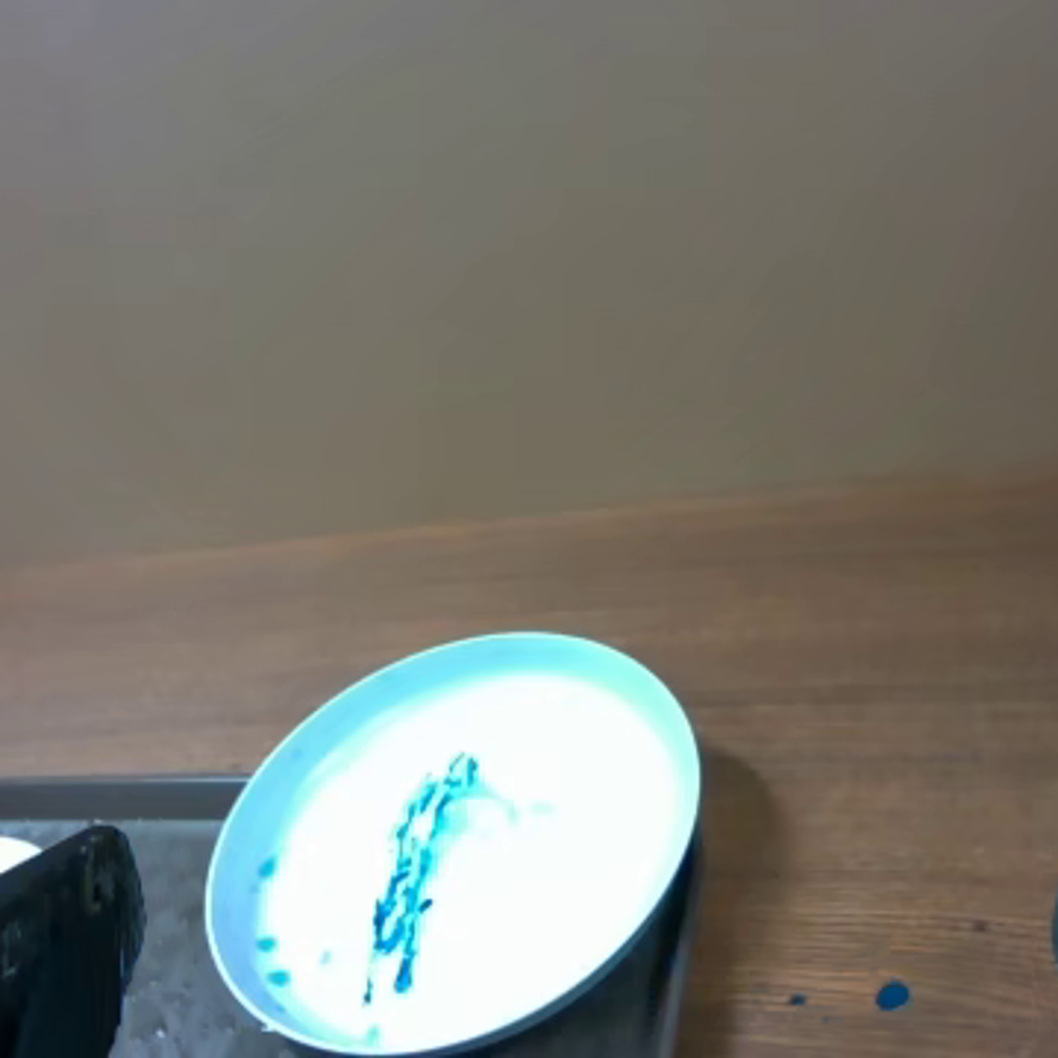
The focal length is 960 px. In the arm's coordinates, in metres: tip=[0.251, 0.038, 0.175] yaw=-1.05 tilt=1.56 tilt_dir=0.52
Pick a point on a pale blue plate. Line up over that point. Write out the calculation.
Pale blue plate: at (465, 824)
Spot straight below the gripper: below the image
Gap right in the image ~ -0.087 m
Gap up in the image ~ 0.211 m
Image right, in the arm's axes = (cos(yaw), sin(yaw)) = (cos(-1.05), sin(-1.05)) = (0.498, -0.867)
Image up, in the arm's axes = (-sin(yaw), cos(yaw)) = (0.867, 0.498)
Move = gap right * image right + gap up * image up = -0.087 * (0.498, -0.867) + 0.211 * (0.867, 0.498) = (0.140, 0.181) m
Target = tip + move = (0.251, 0.038) + (0.140, 0.181) = (0.391, 0.219) m
Length of the move = sqrt(0.140**2 + 0.181**2) = 0.229 m
Lined up before the move (within 0.02 m)? 0.229 >= 0.02, so no
